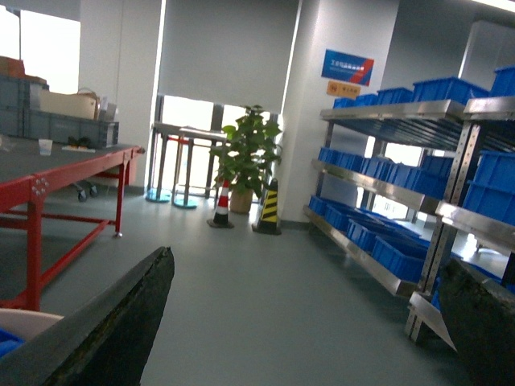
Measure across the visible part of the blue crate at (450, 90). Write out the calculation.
Physical size ≈ 12.6 cm
Opposite edges: (450, 99), (451, 77)
Size in the image = √((451 − 450)² + (99 − 77)²) = 22 px
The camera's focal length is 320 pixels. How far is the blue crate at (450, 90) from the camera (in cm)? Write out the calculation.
Depth = focal length × physical size ÷ size in the image = 320 × 12.6 ÷ 22 = 183.3 cm
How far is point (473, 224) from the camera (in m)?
1.561
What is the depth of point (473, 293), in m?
0.082
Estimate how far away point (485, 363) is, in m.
0.077
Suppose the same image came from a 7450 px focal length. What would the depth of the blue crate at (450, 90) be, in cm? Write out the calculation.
Depth = focal length × physical size ÷ size in the image = 7450 × 12.6 ÷ 22 = 4266.8 cm
